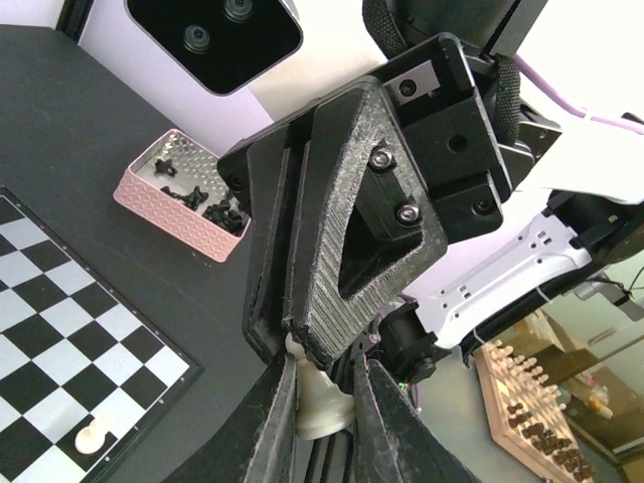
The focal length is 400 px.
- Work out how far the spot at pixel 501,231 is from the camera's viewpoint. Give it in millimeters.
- about 761 millimeters
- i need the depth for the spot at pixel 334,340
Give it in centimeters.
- about 8.9 centimeters
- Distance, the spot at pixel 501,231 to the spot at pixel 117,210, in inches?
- about 26.0 inches
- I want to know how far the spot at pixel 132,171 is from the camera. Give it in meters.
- about 0.491 meters
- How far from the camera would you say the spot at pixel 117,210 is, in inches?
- about 19.6 inches
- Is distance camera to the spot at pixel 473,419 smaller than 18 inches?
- no
